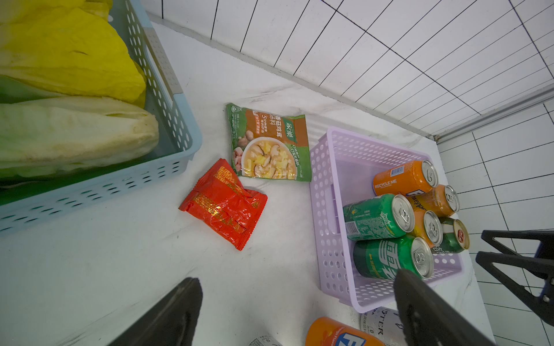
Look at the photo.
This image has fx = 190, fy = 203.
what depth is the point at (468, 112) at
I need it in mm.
619 millimetres
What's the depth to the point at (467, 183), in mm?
663 millimetres
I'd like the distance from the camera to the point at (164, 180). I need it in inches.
10.0 inches
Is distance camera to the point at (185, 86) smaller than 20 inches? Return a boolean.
True
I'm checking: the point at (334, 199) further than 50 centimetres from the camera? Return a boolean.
False
